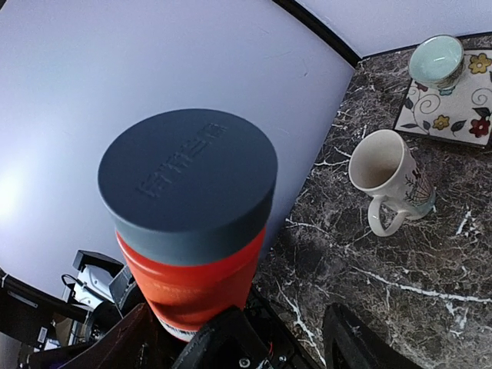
1. Between the grey cap at (x=187, y=178) and the cream mug at (x=385, y=171), which has the larger pixel column number, counting from the image's left edge: the grey cap at (x=187, y=178) or the cream mug at (x=385, y=171)?
The cream mug.
2. If the cream mug at (x=385, y=171) were in the middle of the frame, which direction, right or left, would the camera turn to put the grey cap at (x=187, y=178) there instead?
Left.
